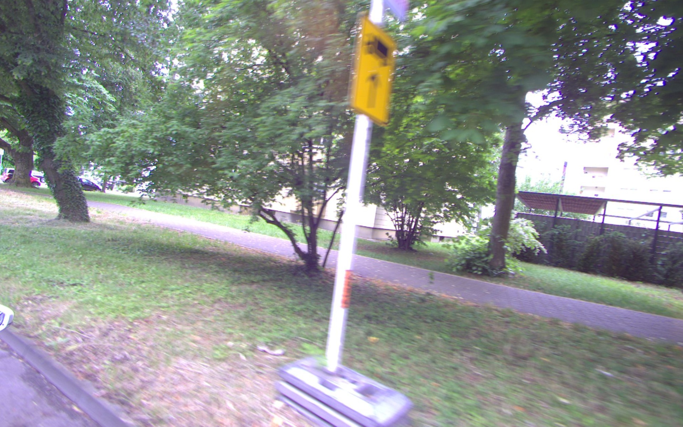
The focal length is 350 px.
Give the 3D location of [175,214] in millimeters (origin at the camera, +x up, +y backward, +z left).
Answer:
(402, -16833, 8025)

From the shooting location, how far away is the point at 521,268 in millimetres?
12720

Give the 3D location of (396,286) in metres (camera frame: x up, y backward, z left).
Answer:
(-1.18, -6.81, -1.04)

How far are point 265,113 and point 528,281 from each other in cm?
881

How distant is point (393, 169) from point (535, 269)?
32.2 feet

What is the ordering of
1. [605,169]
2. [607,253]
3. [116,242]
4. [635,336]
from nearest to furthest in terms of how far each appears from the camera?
[635,336]
[116,242]
[607,253]
[605,169]

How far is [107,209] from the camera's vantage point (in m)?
15.9

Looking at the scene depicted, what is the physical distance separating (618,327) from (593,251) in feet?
30.6

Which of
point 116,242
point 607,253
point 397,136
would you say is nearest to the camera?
point 397,136

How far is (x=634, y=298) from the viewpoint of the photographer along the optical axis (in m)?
8.75

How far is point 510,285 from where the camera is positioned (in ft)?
28.6

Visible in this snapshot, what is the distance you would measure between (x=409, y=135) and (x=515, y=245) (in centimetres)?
1082

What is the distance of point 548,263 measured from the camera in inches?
568

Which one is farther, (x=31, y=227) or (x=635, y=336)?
(x=31, y=227)

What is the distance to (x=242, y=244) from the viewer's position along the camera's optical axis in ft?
33.0

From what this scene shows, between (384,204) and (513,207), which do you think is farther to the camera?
(513,207)

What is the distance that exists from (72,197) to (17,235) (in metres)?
2.34

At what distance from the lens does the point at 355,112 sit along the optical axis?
7.29 feet

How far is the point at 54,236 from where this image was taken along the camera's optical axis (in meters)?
7.52

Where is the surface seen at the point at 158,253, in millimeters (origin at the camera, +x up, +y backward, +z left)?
(-602, -7143, 3755)

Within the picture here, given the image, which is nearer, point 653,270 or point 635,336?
point 635,336

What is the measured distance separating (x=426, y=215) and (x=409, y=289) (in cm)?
265

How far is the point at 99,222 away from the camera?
34.2ft
